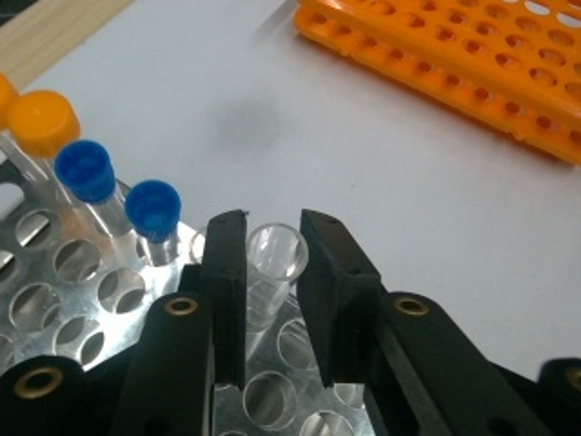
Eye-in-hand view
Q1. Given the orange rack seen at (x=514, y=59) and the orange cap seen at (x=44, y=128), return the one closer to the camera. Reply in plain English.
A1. Should be the orange cap.

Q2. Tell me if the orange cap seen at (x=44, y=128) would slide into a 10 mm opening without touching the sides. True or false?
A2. false

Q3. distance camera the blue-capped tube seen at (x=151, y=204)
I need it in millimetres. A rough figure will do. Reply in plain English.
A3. About 118 mm.

